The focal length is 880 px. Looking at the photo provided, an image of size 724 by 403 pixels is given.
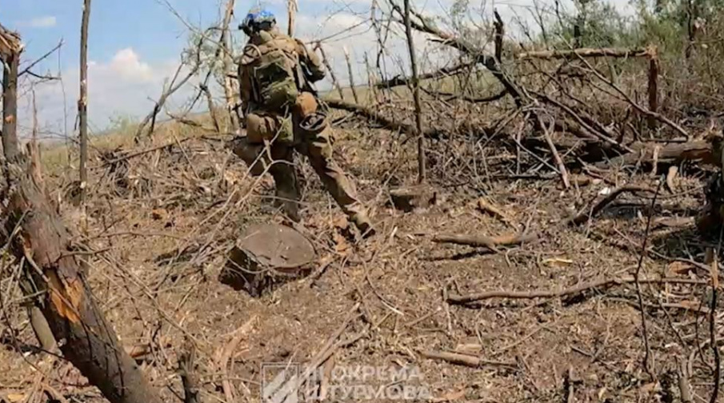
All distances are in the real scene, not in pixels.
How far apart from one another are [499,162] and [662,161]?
1528mm

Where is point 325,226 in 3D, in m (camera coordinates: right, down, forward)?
(-0.32, 0.22, 7.71)

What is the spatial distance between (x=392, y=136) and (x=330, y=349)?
384 cm

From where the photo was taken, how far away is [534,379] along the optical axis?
5.33 metres

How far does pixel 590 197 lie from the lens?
25.3 ft

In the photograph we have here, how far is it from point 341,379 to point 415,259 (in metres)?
1.63

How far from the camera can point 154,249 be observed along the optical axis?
772cm

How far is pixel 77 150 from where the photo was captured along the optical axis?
9.41 m

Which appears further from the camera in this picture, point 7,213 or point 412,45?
point 412,45

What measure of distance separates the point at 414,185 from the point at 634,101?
8.08 feet

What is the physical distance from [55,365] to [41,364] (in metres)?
0.13

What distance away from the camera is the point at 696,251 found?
21.4ft

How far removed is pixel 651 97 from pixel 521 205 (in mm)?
2185

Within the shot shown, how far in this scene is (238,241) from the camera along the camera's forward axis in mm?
6643

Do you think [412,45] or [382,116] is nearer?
[412,45]

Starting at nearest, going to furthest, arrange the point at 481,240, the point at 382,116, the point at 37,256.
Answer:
the point at 37,256 < the point at 481,240 < the point at 382,116

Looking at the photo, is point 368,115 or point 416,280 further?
point 368,115

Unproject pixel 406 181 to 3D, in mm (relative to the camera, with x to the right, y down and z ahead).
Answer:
(427, -191, 8602)

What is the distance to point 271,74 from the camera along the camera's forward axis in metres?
7.14

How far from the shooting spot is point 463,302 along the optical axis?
6231 mm

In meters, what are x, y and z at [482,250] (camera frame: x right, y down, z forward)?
(0.94, 0.38, 6.94)

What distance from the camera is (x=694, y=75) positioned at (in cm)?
1021

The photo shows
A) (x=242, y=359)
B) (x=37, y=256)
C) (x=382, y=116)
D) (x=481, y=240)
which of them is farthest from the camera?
(x=382, y=116)
